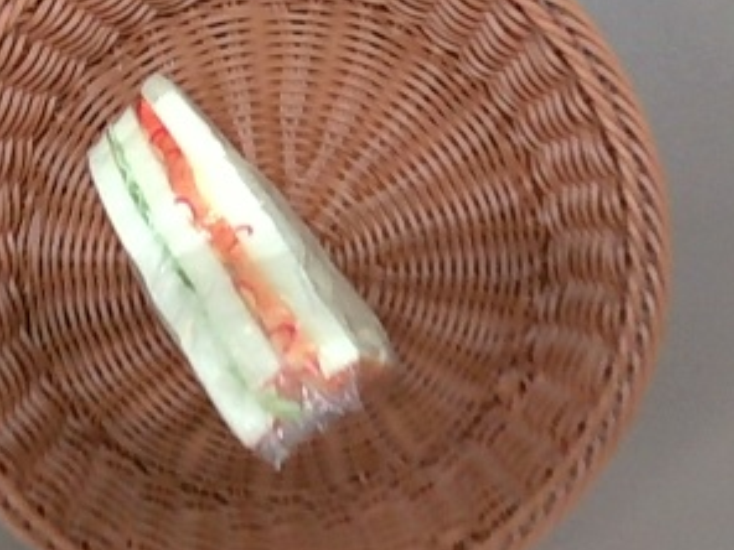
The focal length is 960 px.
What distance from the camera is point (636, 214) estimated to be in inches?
14.15

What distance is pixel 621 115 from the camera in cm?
35.5

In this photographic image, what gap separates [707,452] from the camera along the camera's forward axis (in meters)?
0.446

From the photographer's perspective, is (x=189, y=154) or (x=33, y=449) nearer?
(x=189, y=154)

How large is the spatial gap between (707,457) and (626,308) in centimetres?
11.9

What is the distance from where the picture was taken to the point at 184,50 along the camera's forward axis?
0.380m

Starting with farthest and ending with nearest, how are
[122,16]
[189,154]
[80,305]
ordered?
[80,305] > [122,16] > [189,154]

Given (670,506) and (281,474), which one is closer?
(281,474)

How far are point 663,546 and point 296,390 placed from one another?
0.246m

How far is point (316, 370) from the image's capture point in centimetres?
28.9

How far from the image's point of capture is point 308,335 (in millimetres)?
292

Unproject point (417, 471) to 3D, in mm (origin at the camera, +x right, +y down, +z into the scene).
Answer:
(21, 86, 420)

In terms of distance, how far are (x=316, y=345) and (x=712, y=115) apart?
0.224m

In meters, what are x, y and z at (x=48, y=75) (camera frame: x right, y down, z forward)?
(-0.123, -0.077, 0.364)

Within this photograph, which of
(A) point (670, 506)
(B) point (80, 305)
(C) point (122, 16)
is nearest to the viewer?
(C) point (122, 16)

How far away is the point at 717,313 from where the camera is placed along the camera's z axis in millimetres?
434

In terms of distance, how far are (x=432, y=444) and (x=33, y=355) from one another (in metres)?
0.174

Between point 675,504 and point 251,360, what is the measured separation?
0.820 feet

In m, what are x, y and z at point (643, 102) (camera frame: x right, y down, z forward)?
(0.116, -0.072, 0.414)

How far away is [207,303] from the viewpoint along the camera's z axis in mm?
309

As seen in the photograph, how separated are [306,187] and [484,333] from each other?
0.098 metres

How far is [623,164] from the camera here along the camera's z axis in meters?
0.356
